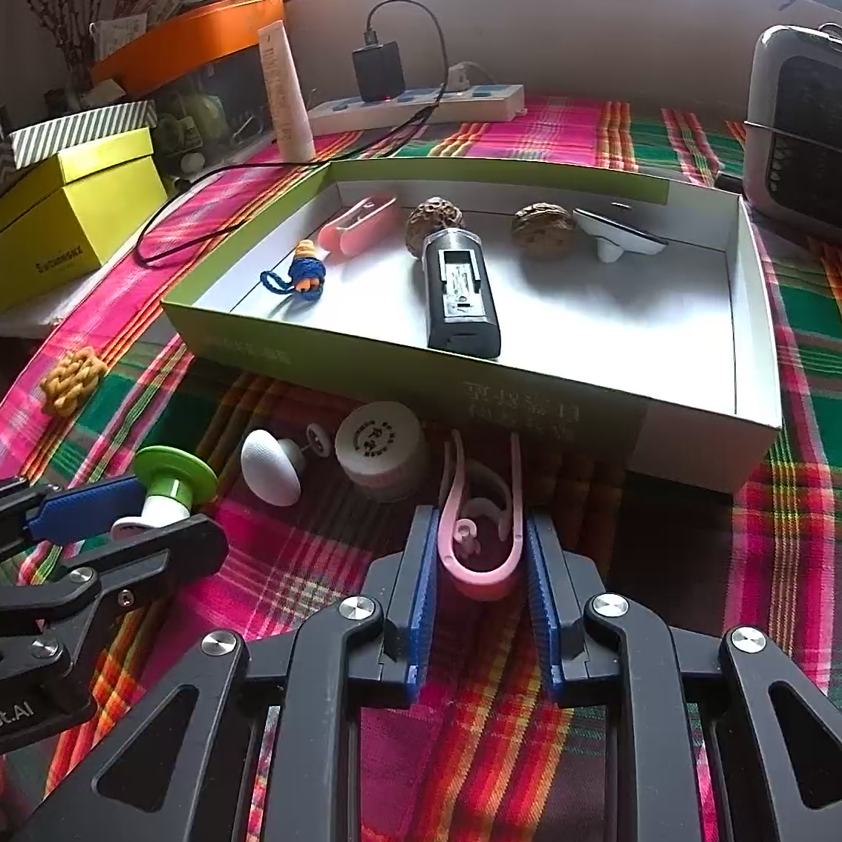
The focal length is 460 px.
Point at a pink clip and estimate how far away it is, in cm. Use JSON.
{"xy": [457, 529], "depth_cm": 11.1}
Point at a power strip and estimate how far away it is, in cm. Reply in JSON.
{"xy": [485, 103], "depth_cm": 36.8}
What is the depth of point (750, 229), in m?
0.158
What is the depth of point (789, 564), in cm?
10.8
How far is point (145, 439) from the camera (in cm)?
16.8
